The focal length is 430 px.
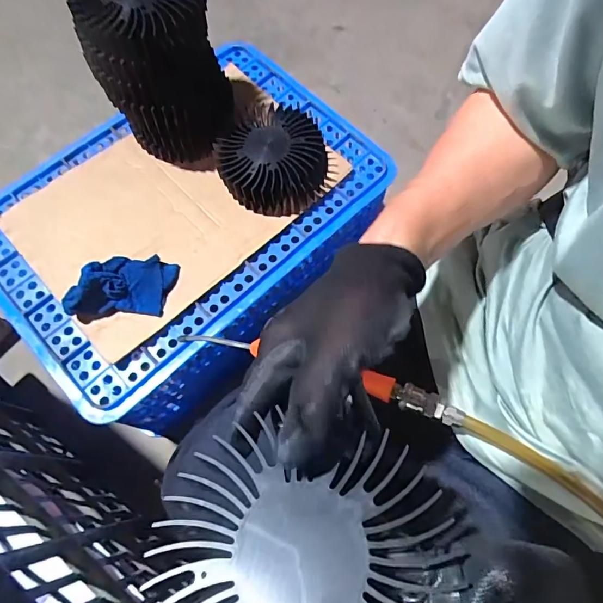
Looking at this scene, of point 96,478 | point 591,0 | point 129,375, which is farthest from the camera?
point 96,478

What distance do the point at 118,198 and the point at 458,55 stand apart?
2.871 ft

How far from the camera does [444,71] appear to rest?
1.031 meters

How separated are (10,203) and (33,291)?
0.153 meters

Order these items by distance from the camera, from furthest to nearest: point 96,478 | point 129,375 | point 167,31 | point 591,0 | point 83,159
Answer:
point 83,159 > point 96,478 > point 129,375 > point 167,31 > point 591,0

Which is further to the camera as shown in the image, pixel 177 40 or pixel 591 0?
pixel 177 40

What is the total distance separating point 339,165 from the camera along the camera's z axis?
66.8 centimetres

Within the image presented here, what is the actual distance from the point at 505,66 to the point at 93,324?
0.540m

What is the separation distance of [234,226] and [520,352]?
0.429 metres

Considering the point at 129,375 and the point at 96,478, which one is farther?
the point at 96,478

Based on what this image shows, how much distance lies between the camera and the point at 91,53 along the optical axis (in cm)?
51.6

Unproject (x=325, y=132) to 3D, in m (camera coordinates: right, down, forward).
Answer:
(0.039, -0.280, 0.706)

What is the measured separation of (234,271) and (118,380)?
21.0 centimetres

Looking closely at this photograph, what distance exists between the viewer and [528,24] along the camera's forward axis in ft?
0.828

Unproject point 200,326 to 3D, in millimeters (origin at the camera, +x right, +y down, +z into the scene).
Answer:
(-139, 34, 586)

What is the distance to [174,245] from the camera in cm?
61.2

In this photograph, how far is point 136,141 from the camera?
26.04 inches

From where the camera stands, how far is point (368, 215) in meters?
0.715

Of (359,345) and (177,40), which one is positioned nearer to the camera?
(359,345)

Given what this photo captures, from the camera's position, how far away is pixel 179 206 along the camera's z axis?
2.096 ft

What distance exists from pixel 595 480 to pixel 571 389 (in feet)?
0.234

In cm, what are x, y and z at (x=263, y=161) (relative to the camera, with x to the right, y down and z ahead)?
(-5.3, -19.6, 59.5)

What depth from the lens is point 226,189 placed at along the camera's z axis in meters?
0.644
